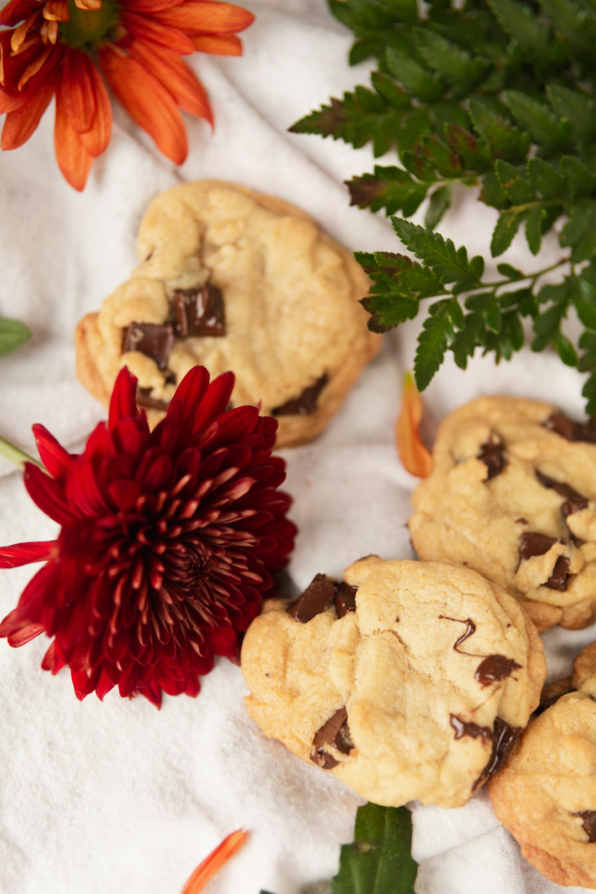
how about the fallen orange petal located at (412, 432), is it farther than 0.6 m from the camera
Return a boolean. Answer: false
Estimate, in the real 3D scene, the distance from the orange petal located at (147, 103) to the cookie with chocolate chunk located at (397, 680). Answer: The distance is about 0.169 m.
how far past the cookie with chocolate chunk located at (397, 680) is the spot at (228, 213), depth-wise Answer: About 0.052 m further away.
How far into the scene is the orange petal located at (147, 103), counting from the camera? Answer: Roughly 0.308 m from the viewpoint.
